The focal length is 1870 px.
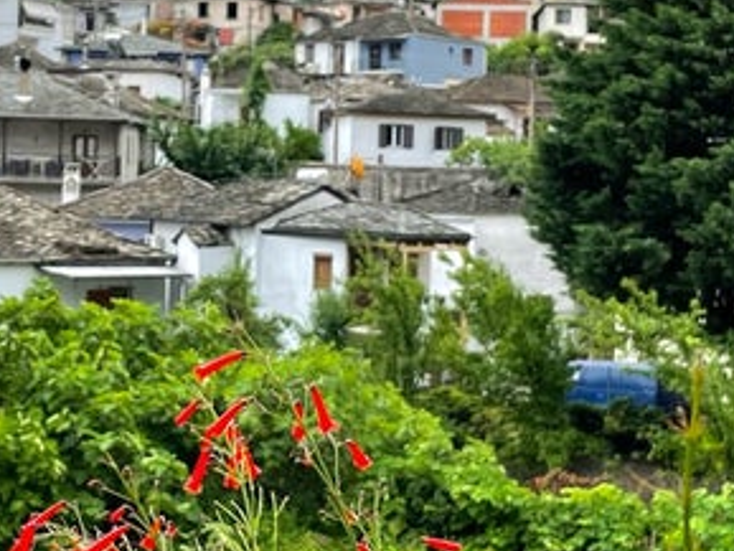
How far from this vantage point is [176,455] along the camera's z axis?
48.5 ft

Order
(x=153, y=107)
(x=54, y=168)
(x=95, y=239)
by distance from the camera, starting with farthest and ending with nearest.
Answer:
(x=153, y=107) → (x=54, y=168) → (x=95, y=239)

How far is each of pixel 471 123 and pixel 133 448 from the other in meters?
43.9

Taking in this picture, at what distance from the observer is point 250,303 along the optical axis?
2790 cm

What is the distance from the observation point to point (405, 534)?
16.0m

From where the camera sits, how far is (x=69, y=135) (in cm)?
4834

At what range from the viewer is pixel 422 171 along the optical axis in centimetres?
4585

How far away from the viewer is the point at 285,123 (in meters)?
57.6

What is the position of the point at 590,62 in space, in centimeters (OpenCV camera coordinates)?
(311, -298, 2641)

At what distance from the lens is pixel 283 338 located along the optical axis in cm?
3008

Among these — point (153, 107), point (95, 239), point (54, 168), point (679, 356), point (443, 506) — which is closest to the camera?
point (443, 506)

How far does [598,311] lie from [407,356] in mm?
2850

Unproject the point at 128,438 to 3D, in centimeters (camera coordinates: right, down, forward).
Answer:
(-178, 121, 1389)

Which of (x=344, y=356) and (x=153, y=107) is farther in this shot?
(x=153, y=107)

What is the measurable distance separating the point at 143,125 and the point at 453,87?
20.9 meters

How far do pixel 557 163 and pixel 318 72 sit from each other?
5205 cm

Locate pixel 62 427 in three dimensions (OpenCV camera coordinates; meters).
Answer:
(-2.33, 1.17, 14.24)

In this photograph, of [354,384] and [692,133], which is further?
[692,133]

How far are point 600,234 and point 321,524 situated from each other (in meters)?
10.6

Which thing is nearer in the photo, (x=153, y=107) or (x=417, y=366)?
(x=417, y=366)

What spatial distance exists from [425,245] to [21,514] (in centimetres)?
1894

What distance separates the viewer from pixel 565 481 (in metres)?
21.5

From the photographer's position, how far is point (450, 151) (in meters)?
56.5
